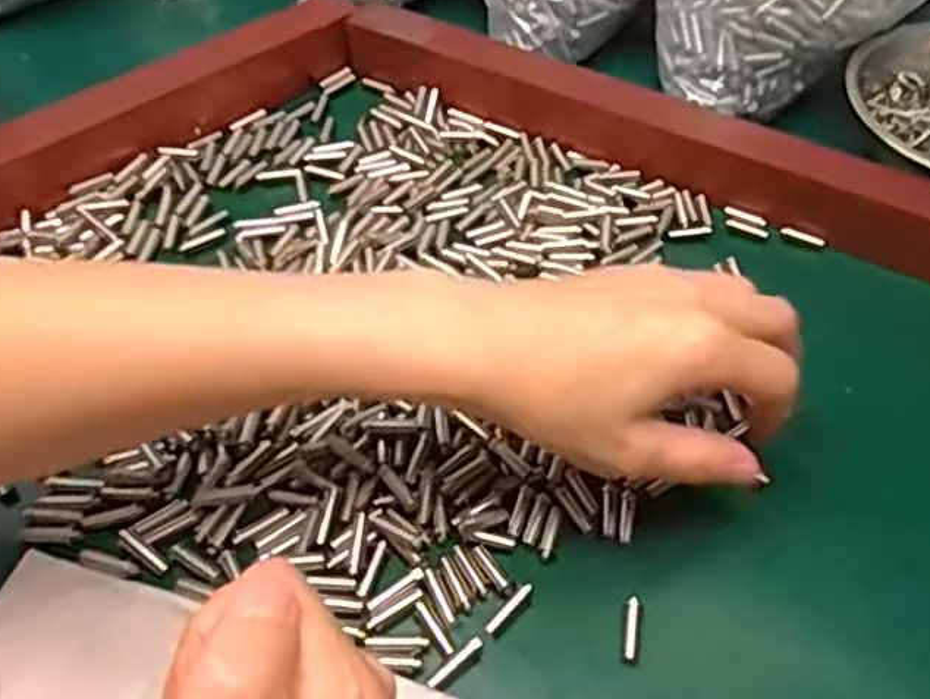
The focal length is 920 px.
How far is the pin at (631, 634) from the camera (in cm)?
31.2
